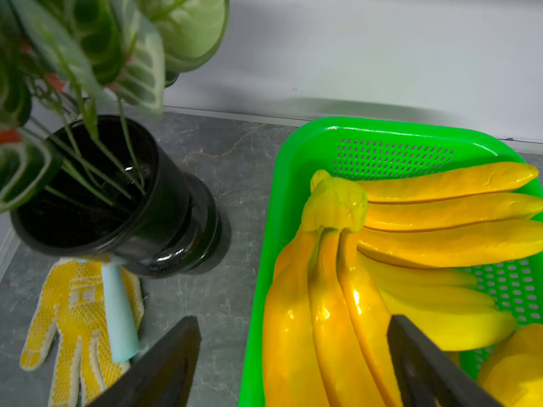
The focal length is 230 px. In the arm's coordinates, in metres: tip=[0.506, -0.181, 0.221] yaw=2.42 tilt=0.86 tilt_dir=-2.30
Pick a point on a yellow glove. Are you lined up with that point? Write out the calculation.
Yellow glove: at (76, 317)
Going straight down, the gripper lands at: (288, 319)
Error right in the picture ≈ -0.253 m
Error up in the picture ≈ -0.007 m
Picture right, in the arm's axes = (cos(yaw), sin(yaw)) = (cos(2.42), sin(2.42)) = (-0.751, 0.661)
Picture up, in the arm's axes = (-sin(yaw), cos(yaw)) = (-0.661, -0.751)
Move = error right × picture right + error up × picture up = -0.253 × (-0.751, 0.661) + (-0.007) × (-0.661, -0.751) = (0.195, -0.162) m
Goal = tip + move = (0.506, -0.181) + (0.195, -0.162) = (0.701, -0.343) m
Length of the move = √(0.195² + (-0.162)²) = 0.254 m
Lined up (within 0.02 m)? 0.254 ≥ 0.02, so no
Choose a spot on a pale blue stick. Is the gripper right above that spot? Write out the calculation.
Pale blue stick: at (118, 309)
Going straight down, the gripper lands at: (288, 319)
Error right in the picture ≈ -0.192 m
Error up in the picture ≈ 0.002 m
Picture right, in the arm's axes = (cos(yaw), sin(yaw)) = (cos(2.42), sin(2.42)) = (-0.751, 0.661)
Picture up, in the arm's axes = (-sin(yaw), cos(yaw)) = (-0.661, -0.751)
Move = error right × picture right + error up × picture up = -0.192 × (-0.751, 0.661) + 0.002 × (-0.661, -0.751) = (0.143, -0.128) m
Goal = tip + move = (0.506, -0.181) + (0.143, -0.128) = (0.649, -0.309) m
Length of the move = √(0.143² + (-0.128)²) = 0.192 m
Lined up (within 0.02 m)? 0.192 ≥ 0.02, so no
